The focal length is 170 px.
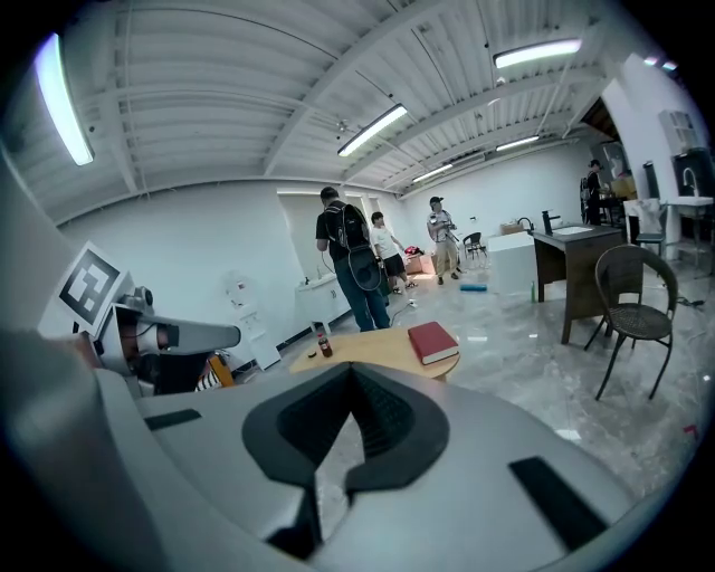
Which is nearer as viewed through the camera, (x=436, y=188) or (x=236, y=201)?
(x=236, y=201)

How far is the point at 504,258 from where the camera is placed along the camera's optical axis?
1.68m

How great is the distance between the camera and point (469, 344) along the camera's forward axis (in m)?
1.27

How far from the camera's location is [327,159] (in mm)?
2820

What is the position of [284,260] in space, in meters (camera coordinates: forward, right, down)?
(2.642, -1.172, -0.350)

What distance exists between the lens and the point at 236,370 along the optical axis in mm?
1866

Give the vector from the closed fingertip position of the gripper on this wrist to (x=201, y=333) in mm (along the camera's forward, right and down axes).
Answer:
(26, -149, -1)

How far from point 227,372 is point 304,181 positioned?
11.428 ft

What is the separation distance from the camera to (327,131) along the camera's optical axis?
2038 mm

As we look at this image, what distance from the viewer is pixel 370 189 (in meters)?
4.75

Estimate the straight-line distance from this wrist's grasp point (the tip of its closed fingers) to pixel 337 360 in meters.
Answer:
0.95

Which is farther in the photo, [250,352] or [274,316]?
[274,316]

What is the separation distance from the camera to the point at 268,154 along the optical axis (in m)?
2.03

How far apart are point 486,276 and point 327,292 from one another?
9.241 ft

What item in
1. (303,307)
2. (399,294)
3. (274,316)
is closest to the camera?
(274,316)

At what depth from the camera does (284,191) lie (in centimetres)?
277.4

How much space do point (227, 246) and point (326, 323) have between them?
185.4cm

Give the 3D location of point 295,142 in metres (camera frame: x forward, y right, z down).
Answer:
(2.063, -0.918, -2.136)

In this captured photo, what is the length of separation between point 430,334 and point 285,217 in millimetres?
2956

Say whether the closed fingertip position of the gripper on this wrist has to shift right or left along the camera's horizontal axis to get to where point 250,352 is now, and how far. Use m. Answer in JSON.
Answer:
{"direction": "left", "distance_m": 1.464}

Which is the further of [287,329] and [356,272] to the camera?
[287,329]

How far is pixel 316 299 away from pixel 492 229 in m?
5.29

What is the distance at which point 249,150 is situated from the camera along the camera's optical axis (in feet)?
5.98

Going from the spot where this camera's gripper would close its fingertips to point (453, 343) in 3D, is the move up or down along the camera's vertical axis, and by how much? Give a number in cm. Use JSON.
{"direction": "down", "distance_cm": 22.7}

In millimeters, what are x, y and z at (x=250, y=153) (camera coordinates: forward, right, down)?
(1901, -1554, -1908)

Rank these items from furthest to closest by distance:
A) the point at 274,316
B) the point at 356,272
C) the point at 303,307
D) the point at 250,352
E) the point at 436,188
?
1. the point at 436,188
2. the point at 303,307
3. the point at 274,316
4. the point at 250,352
5. the point at 356,272

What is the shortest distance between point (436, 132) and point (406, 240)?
11.213 ft
